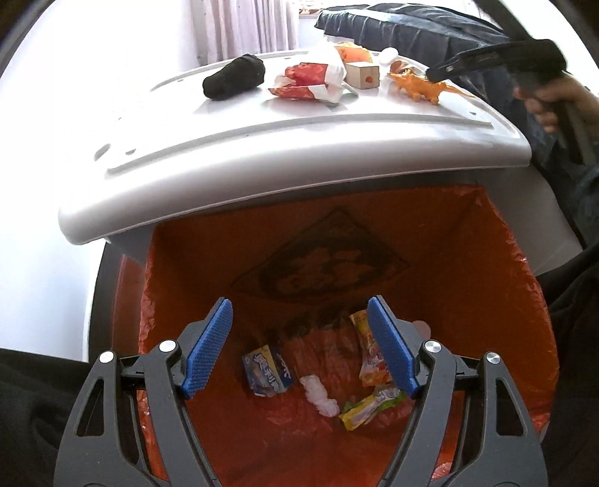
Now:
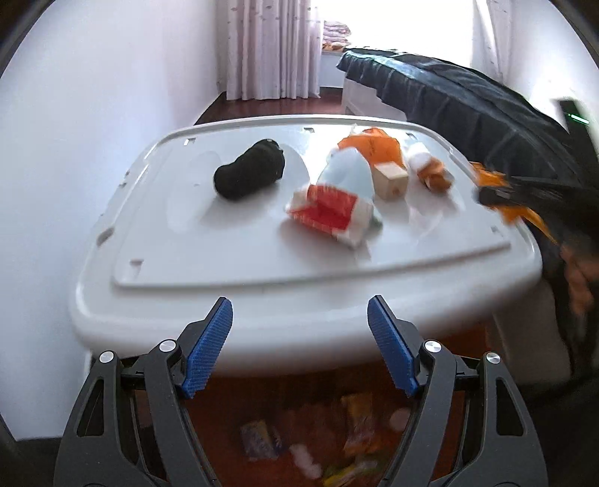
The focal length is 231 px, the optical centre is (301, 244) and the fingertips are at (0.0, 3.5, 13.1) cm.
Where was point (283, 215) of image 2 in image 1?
[266, 98]
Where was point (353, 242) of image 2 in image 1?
[331, 100]
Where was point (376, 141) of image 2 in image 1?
[347, 50]
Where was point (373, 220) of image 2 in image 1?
[349, 92]
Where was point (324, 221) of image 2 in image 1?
[301, 86]
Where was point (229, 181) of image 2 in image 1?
[215, 82]
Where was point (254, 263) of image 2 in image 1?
[239, 122]
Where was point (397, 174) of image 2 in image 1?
[367, 65]
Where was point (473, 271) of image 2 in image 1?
[453, 130]
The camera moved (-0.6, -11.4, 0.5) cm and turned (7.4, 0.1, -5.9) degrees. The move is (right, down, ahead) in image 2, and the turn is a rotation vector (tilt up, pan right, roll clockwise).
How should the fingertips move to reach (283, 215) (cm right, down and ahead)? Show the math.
Match in image 1: (266, 98)
Lens distortion: too large to triangulate
Depth by eye ≈ 24.4 cm
Right of the camera = (x - centre x) · depth / focal length = (283 - 301) · 24.4 / 231 = -1.9 cm
Down from the camera = (y - centre y) · depth / focal length = (215 - 244) · 24.4 / 231 = -3.1 cm
Offset = (right, down, depth) - fingertips = (-1.9, -3.1, 24.4) - (0.0, 3.5, 13.1) = (-1.9, -6.6, 11.3) cm
Is that point where the fingertips would close? no
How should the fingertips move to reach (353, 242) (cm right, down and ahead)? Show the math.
Match in image 1: (331, 100)
Lens distortion: too large to triangulate
Depth by eye ≈ 21.0 cm
Right of the camera = (x - centre x) · depth / focal length = (353 - 301) · 21.0 / 231 = 4.7 cm
Down from the camera = (y - centre y) · depth / focal length = (242 - 244) · 21.0 / 231 = -0.2 cm
Offset = (right, down, depth) - fingertips = (4.7, -0.2, 21.0) - (0.0, 3.5, 13.1) = (4.7, -3.7, 7.9) cm
Is that point where the fingertips would close? no
